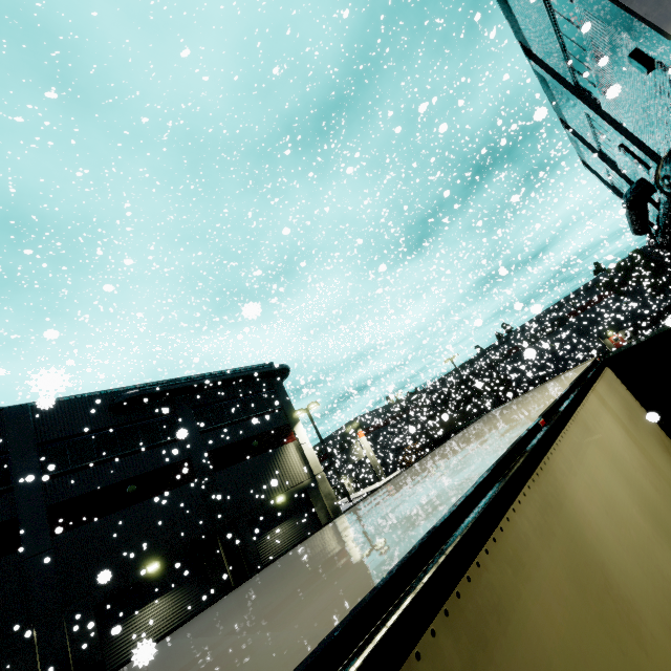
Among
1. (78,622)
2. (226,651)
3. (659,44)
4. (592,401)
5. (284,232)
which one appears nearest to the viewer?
(226,651)

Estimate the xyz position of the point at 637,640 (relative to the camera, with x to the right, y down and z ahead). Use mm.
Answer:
(1898, 1911, 2105)

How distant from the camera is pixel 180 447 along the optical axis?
70.1ft

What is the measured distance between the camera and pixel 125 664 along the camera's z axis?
259cm

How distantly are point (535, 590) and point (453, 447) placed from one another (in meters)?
3.30

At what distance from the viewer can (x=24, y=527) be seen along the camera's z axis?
1534 cm

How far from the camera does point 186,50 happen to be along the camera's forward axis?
415 centimetres

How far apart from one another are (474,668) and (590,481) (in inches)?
95.7

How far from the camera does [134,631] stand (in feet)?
52.0

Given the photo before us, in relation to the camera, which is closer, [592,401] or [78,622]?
[592,401]

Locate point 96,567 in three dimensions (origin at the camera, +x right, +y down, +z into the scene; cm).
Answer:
(-1144, 1114, 1609)

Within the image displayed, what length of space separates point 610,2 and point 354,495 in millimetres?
58545

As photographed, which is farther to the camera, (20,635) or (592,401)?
(20,635)

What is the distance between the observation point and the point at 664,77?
7.47 m

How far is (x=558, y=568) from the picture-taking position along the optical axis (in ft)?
6.74

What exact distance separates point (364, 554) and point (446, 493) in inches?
29.5

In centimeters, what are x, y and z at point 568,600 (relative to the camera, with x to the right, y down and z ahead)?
(135, 153, 194)

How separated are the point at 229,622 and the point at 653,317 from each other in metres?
65.0

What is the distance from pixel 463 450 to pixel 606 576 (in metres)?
1.81

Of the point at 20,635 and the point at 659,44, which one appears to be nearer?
the point at 659,44

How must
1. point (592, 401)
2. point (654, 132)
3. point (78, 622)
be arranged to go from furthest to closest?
point (78, 622) > point (654, 132) > point (592, 401)

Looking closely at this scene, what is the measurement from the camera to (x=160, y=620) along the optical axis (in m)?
16.6

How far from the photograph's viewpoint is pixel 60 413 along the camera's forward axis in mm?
18750
